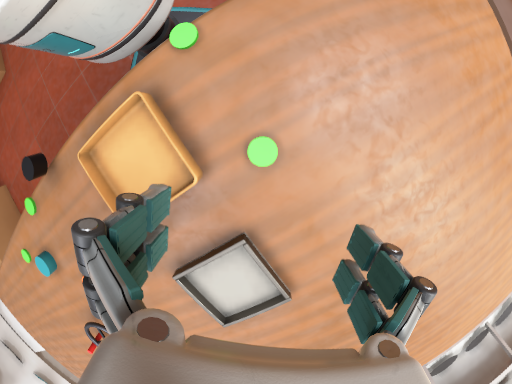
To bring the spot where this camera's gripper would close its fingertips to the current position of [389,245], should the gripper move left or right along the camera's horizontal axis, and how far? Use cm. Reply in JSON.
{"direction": "right", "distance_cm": 7.4}

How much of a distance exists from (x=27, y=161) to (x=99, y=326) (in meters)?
0.388

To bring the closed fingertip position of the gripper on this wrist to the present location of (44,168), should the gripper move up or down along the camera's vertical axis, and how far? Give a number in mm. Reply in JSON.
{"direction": "up", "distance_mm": 72}

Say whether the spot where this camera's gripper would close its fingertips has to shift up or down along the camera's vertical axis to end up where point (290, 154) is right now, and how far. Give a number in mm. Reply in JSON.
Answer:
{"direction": "up", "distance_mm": 82}

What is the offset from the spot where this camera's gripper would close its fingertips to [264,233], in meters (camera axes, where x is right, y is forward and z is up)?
(0.011, 0.201, -0.033)

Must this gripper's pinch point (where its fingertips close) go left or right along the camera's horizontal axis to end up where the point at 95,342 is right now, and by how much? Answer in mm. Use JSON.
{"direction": "left", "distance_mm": 426}

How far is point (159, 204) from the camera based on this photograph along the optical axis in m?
0.118

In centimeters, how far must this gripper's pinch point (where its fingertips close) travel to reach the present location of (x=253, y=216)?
19.3

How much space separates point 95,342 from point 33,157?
48.2cm

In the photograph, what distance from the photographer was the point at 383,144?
0.303 metres

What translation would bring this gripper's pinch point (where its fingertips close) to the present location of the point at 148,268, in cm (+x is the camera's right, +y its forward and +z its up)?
(-6.6, -2.4, -1.5)

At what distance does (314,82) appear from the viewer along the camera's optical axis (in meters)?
0.279

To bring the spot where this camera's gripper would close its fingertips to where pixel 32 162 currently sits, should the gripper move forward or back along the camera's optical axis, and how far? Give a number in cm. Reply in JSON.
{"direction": "forward", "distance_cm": 10.9}

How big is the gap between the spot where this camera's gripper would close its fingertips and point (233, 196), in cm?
18.8

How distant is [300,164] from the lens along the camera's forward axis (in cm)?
31.4

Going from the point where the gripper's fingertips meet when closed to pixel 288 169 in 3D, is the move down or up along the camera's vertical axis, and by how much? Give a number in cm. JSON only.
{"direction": "up", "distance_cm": 6.2}

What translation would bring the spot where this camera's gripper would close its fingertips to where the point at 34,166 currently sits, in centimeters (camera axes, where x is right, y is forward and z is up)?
(-37.7, 11.3, 7.4)

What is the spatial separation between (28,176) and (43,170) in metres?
0.033

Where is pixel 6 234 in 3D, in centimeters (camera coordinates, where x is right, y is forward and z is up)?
(-202.4, 104.4, -34.5)

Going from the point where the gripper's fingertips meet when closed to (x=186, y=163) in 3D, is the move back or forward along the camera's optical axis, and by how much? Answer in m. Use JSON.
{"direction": "forward", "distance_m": 0.134}
